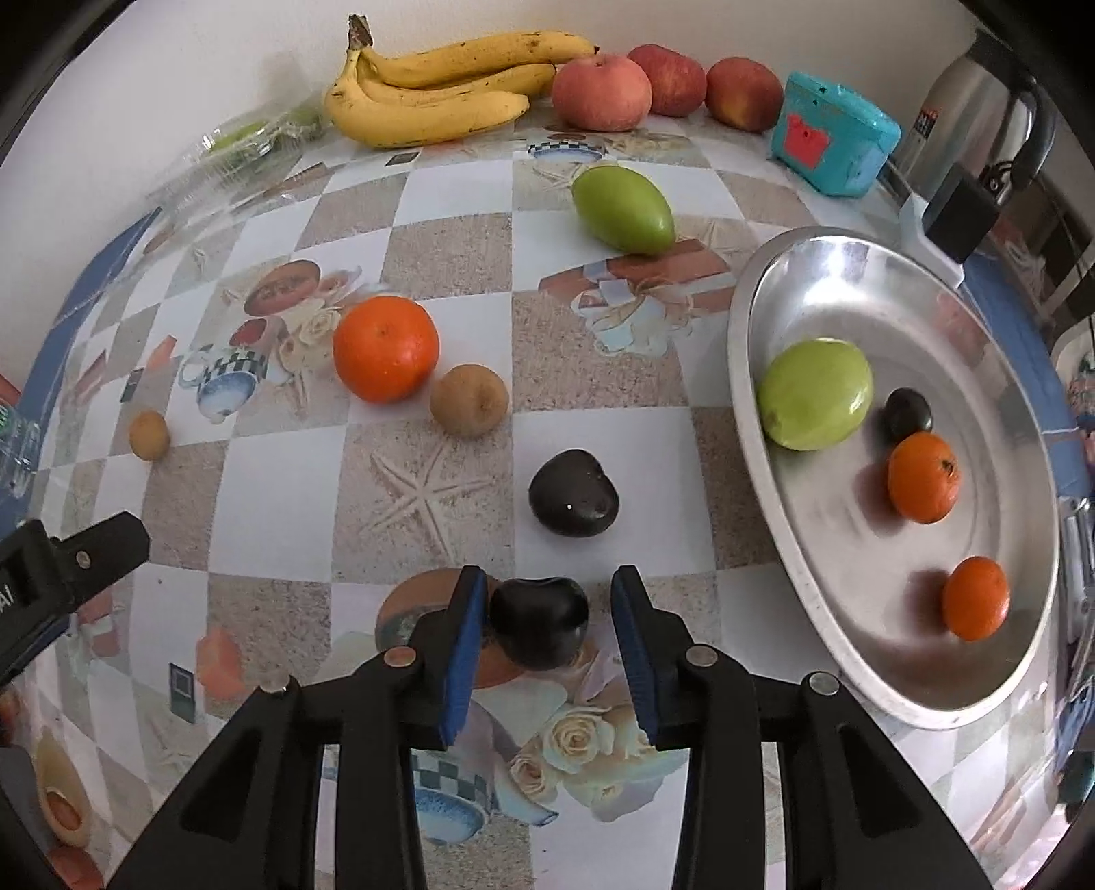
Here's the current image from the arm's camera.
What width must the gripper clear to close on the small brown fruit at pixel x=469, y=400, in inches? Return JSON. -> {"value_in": 1.0}
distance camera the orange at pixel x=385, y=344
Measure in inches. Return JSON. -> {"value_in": 5.2}
